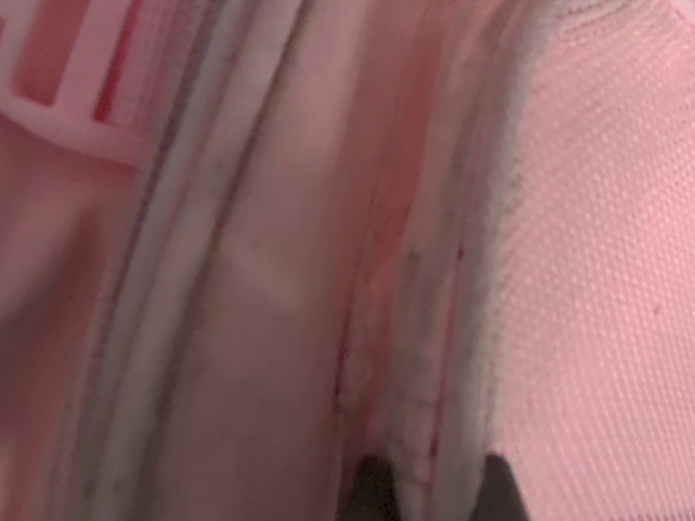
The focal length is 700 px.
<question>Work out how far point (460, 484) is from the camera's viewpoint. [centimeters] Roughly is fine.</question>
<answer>About 8 cm.</answer>
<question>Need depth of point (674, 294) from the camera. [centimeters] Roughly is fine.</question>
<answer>About 14 cm.</answer>
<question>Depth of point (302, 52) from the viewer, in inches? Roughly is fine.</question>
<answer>About 3 in.</answer>
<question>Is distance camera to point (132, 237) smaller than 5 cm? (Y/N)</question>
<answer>N.</answer>
